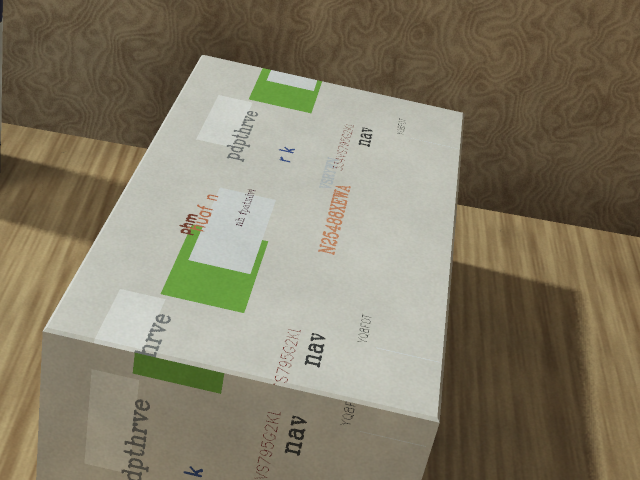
How far is the box near (262, 292) from me, looking through this camera? Reply in plain English.
The box near (262, 292) appears at a camera distance of 0.299 metres.
dist the box near (262, 292) to the spot at pixel (295, 65)? Reply in plain English.
Measured in 3D, the distance from the box near (262, 292) to the spot at pixel (295, 65) is 0.243 metres.
depth from camera for the spot at pixel (252, 434)
Reply in plain English.
From the lens, the spot at pixel (252, 434) is about 0.281 metres away.
Which lies at the greater depth: the spot at pixel (77, 461) or the spot at pixel (232, 102)? Reply in plain English.
Comparing the spot at pixel (232, 102) and the spot at pixel (77, 461), the more distant object is the spot at pixel (232, 102).
How much is the distance from the spot at pixel (483, 403) to the spot at pixel (252, 434)? Reply in plain English.
The distance separating the spot at pixel (483, 403) and the spot at pixel (252, 434) is roughly 0.119 metres.
what is distance of the spot at pixel (303, 141) to the camera
Reply in plain English.
The picture puts the spot at pixel (303, 141) at a depth of 0.371 metres.
